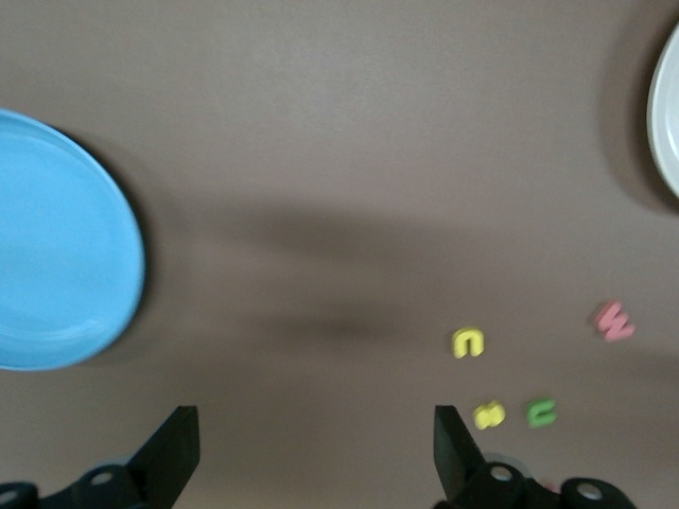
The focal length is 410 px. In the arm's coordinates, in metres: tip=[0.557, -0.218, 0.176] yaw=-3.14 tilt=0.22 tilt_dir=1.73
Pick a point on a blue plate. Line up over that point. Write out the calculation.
Blue plate: at (71, 248)
Going straight down, the gripper lands at: (321, 269)
Offset right in the image ≈ -0.197 m
Offset up in the image ≈ 0.025 m
Image right, in the arm's axes = (cos(yaw), sin(yaw)) = (cos(-3.14), sin(-3.14)) = (-1.000, -0.002)
Image up, in the arm's axes = (-sin(yaw), cos(yaw)) = (0.002, -1.000)
Move = offset right × image right + offset up × image up = -0.197 × (-1.000, -0.002) + 0.025 × (0.002, -1.000) = (0.197, -0.025) m
New position = tip + move = (0.557, -0.218) + (0.197, -0.025) = (0.754, -0.243) m
Distance to move = √(0.197² + (-0.025)²) = 0.199 m
Lined up before moving (within 0.02 m)? 0.199 ≥ 0.02, so no
